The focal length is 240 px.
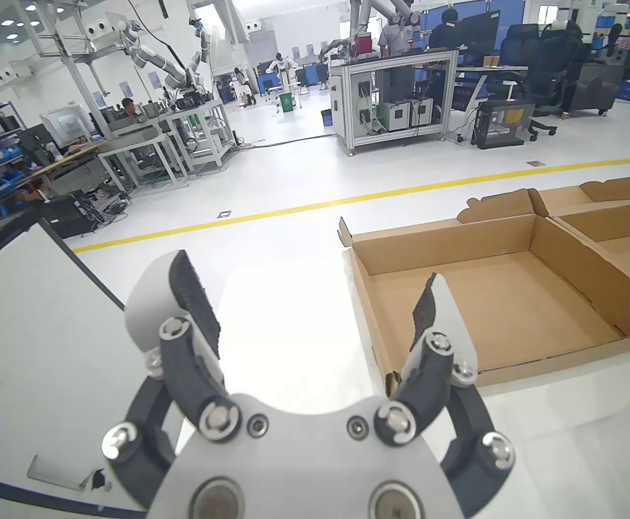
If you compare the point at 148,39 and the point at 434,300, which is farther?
the point at 148,39

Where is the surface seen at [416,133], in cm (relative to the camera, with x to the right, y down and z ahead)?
(132.7, -155.9, 278.4)

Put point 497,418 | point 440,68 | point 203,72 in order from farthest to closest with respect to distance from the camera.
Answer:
point 203,72
point 440,68
point 497,418

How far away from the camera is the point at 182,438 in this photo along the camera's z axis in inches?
10.41

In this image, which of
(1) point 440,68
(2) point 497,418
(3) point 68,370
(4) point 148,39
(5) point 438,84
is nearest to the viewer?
(2) point 497,418

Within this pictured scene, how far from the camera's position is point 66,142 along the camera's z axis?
2.688m

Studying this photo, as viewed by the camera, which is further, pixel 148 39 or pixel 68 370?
pixel 148 39

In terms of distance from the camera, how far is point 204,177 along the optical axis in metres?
3.231

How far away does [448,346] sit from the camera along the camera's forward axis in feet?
0.254

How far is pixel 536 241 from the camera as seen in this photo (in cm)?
37.1

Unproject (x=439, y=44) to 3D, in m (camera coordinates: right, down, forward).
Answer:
(1.553, -2.550, 2.549)

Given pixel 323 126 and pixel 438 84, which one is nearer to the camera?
pixel 438 84

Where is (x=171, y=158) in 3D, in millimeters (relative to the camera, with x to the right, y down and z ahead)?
(-1925, -1479, 3258)

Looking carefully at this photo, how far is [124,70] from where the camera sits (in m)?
3.943

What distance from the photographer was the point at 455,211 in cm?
169.3

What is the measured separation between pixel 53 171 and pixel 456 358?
4044 millimetres

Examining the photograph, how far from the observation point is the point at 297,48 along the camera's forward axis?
5061 millimetres

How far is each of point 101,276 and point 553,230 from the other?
249.5 centimetres

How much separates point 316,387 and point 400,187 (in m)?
2.150

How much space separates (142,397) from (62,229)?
3.511 meters

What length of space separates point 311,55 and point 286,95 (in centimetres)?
98.2

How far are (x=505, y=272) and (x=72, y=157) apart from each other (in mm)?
3948

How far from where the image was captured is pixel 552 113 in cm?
301.6
